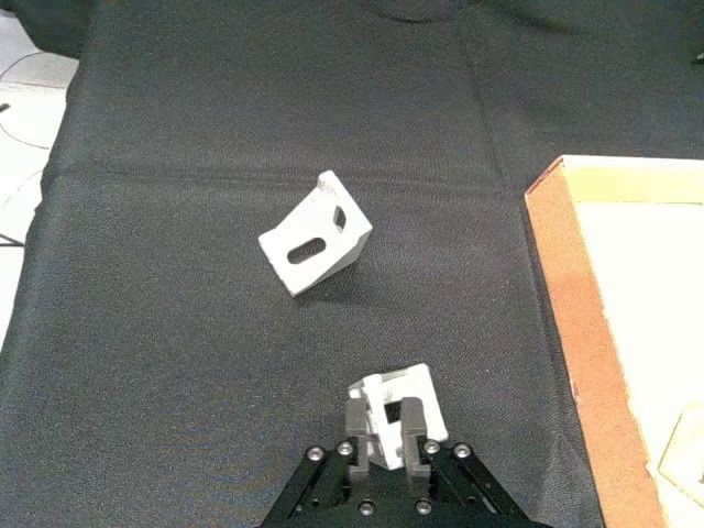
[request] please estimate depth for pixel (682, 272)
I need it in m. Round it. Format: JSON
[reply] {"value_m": 0.27}
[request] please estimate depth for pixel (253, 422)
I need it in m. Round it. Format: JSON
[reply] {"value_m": 0.19}
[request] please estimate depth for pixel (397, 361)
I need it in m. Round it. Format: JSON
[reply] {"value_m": 0.22}
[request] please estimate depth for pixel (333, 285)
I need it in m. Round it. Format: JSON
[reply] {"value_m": 0.22}
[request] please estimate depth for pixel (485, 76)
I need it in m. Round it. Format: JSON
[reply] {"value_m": 0.30}
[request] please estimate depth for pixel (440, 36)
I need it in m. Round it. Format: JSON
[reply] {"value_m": 0.31}
